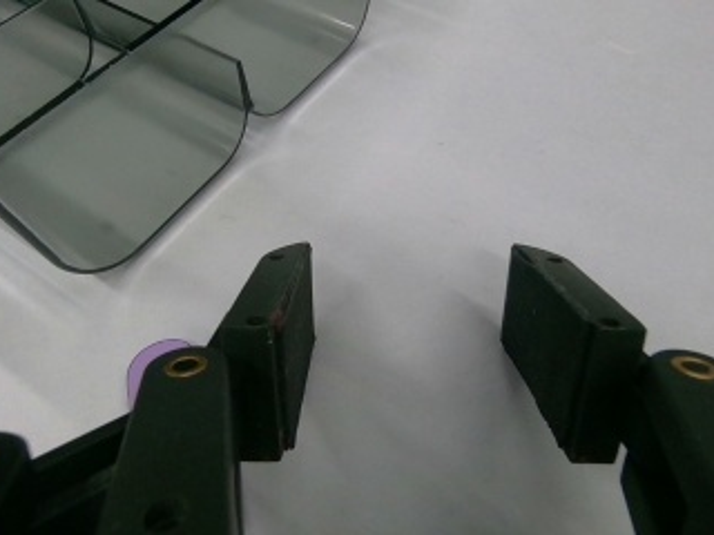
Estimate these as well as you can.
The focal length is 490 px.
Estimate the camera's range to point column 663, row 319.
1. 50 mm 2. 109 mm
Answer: 2. 109 mm
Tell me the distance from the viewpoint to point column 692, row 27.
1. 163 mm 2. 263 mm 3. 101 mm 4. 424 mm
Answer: 1. 163 mm
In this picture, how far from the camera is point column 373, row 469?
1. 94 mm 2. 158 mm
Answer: 1. 94 mm
